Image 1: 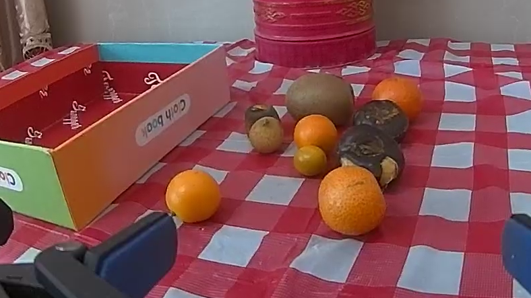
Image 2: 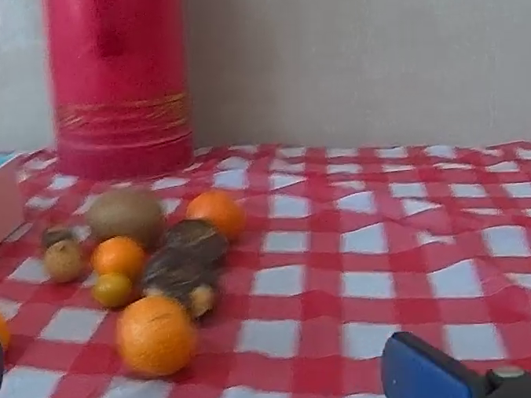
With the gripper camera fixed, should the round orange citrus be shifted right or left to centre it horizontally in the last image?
Right
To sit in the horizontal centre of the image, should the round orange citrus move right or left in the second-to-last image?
Left
